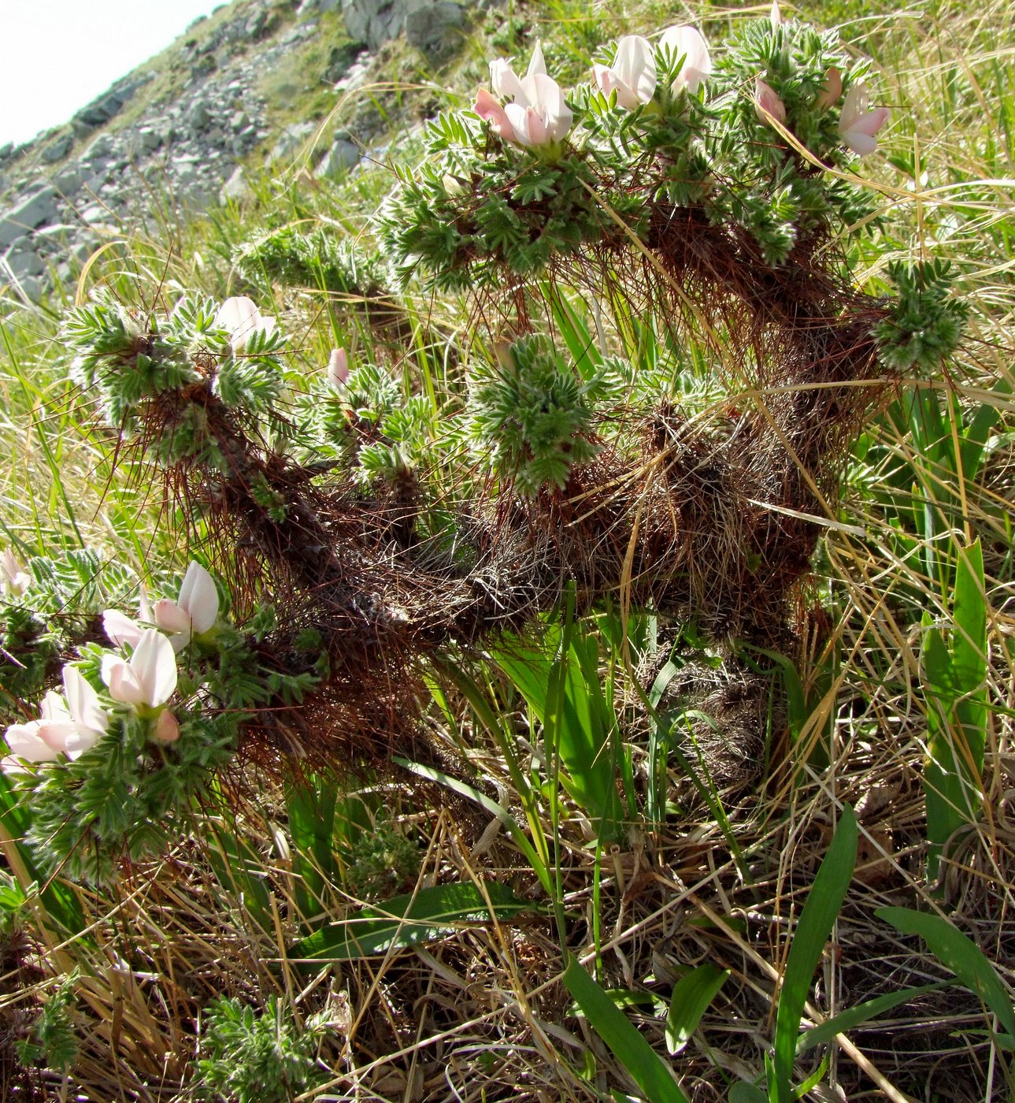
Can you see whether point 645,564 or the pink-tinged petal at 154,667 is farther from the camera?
Point 645,564
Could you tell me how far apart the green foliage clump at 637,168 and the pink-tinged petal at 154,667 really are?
196 mm
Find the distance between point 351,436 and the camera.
438 mm
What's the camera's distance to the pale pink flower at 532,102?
344 mm
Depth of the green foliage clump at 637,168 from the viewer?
362 mm
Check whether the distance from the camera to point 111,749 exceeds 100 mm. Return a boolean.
True
